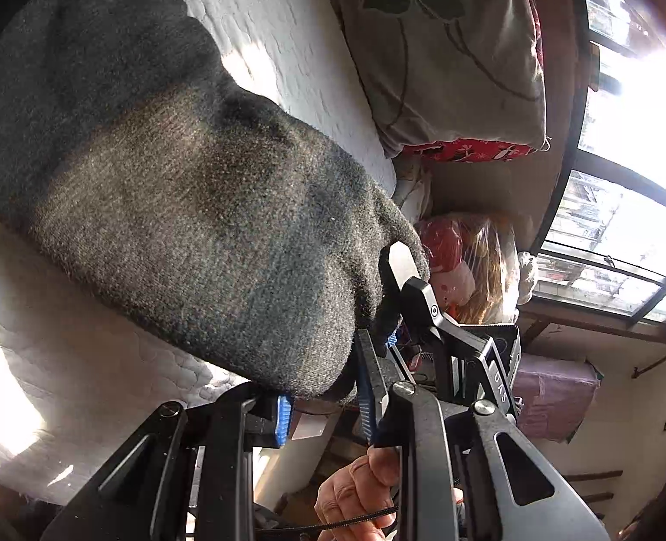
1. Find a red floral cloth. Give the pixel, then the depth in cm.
[464, 151], 43.7 cm
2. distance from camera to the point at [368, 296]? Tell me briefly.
About 12.0 cm.
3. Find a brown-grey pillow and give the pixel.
[447, 58]
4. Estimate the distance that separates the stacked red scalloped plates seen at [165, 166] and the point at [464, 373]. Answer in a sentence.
This photo doesn't show any stacked red scalloped plates.
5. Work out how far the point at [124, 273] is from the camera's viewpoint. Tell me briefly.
Looks like 5.9 cm.
